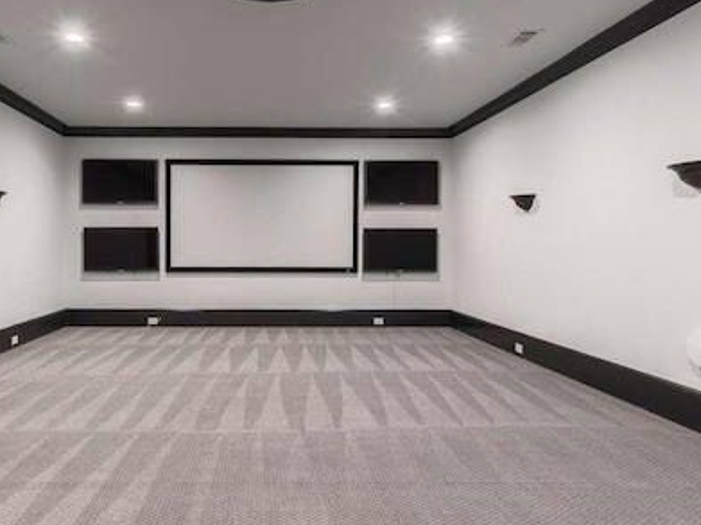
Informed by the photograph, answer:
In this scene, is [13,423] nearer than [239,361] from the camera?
Yes

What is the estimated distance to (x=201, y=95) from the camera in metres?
5.54

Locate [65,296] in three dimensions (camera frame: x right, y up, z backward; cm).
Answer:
(-436, -52, -678)

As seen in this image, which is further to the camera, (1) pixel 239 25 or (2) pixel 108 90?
(2) pixel 108 90

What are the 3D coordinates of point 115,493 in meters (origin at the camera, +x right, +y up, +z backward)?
(-1.18, -1.16, -2.30)

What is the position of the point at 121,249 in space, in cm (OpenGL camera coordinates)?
(-352, 19, -690)

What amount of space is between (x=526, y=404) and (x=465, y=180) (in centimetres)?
399

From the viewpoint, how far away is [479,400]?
420cm

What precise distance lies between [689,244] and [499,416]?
178cm

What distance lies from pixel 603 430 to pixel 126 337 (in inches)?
212

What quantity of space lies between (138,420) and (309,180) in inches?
192

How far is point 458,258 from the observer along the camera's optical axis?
7665mm

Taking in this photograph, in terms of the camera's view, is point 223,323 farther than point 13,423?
Yes

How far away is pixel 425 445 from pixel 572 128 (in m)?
3.47

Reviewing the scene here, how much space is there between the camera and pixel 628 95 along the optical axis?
4.35 m

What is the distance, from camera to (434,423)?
141 inches

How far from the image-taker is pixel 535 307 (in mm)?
5666

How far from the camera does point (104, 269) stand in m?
6.85

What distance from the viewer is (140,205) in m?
6.96

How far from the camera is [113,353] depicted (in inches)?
206

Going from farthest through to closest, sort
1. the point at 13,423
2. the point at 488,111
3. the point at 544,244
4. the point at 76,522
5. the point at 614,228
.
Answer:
the point at 488,111
the point at 544,244
the point at 614,228
the point at 13,423
the point at 76,522

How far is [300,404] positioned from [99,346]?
10.4ft

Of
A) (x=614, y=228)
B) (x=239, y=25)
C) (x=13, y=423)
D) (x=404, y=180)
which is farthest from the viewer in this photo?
(x=404, y=180)
